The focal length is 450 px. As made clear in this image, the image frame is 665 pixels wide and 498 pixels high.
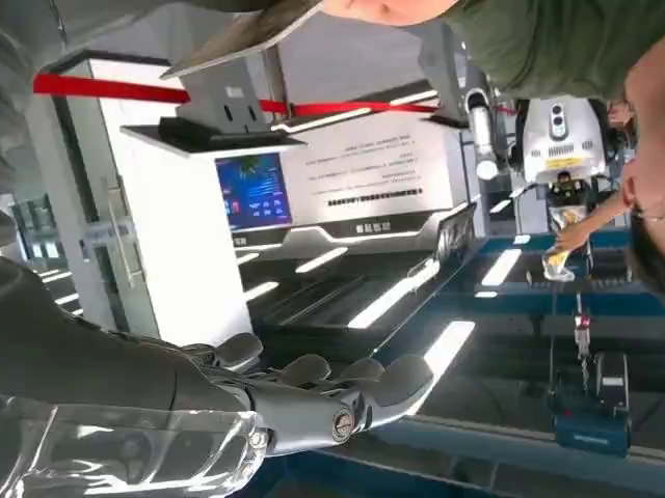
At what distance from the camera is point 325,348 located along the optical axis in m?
4.16

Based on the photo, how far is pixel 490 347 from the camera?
3663mm

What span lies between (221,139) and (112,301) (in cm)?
279.4

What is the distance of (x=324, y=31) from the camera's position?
379.4 centimetres

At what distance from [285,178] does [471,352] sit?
5048mm

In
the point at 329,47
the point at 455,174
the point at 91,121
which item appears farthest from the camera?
the point at 455,174

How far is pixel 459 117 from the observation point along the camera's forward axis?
3059mm

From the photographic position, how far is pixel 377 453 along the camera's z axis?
2533 millimetres

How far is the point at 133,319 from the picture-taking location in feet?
10.98

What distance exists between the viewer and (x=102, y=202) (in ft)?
10.54

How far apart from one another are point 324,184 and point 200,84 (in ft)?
20.48

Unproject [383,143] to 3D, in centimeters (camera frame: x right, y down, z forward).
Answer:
(74.5, -154.3, 661.4)

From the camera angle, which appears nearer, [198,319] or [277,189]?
[198,319]

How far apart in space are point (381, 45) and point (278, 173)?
379.4cm

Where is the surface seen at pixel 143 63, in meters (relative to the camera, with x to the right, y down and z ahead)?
(-1.395, -1.373, 3.264)

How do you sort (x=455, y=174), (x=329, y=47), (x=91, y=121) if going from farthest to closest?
(x=455, y=174)
(x=329, y=47)
(x=91, y=121)

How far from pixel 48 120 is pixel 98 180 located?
27.28 inches

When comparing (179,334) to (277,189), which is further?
(277,189)

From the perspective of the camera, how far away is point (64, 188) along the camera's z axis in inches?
135.23

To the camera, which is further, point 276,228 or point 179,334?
point 276,228

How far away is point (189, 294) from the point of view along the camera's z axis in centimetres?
343.8

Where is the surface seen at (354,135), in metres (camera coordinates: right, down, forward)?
(0.333, -1.735, 6.878)

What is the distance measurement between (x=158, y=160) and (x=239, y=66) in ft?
7.16
